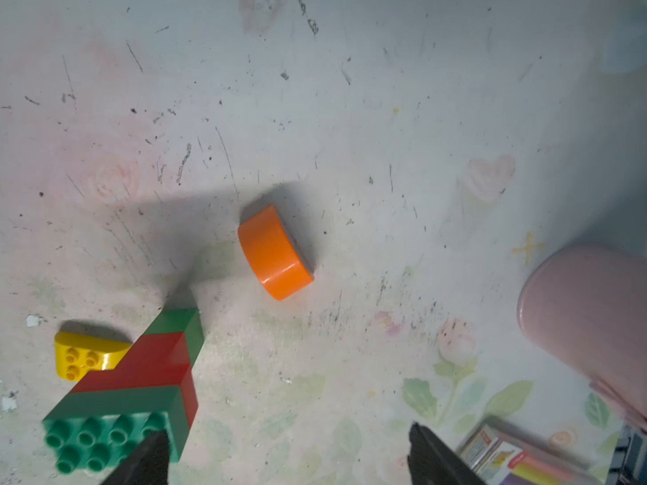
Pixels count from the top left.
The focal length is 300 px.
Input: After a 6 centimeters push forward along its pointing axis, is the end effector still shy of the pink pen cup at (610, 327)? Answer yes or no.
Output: yes
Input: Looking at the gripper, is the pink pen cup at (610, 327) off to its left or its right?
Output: right
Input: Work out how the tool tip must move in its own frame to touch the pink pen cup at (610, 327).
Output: right 21.7 centimeters, down 3.1 centimeters, forward 10.1 centimeters
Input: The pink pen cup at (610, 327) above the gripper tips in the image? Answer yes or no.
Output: yes
